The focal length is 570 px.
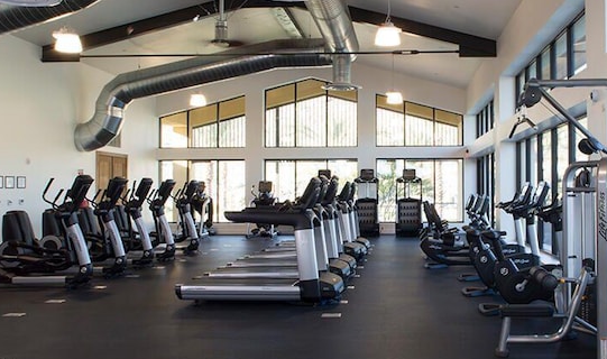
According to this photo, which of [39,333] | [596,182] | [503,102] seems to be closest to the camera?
[596,182]

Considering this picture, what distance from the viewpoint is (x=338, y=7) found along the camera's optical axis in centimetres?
794

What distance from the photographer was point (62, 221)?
7225mm

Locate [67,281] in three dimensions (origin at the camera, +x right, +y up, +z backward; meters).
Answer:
(-2.92, -1.26, -6.98)

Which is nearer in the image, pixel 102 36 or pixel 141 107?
pixel 102 36

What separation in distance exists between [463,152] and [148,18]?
8681mm

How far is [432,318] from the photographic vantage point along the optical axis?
536 centimetres

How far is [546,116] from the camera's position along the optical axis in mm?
7162

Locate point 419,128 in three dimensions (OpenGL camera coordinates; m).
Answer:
(3.11, 1.37, -15.26)

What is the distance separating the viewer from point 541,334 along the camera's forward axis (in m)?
4.71

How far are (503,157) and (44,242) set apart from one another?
761 cm

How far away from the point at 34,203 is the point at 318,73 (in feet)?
26.6

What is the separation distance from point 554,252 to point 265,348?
492 cm

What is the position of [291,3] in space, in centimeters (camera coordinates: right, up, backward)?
(-22, 315, -1012)

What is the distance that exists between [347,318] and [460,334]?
1085mm

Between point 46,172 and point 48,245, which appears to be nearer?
point 48,245

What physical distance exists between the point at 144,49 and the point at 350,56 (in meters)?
4.65

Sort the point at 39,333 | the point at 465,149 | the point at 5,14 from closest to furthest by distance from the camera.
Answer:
the point at 39,333
the point at 5,14
the point at 465,149

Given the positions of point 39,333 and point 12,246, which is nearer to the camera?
point 39,333

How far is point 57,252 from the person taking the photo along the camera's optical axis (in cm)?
775

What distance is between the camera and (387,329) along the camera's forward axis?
4.92 m

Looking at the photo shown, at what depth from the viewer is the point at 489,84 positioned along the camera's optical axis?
1081 centimetres

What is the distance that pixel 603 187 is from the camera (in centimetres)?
378
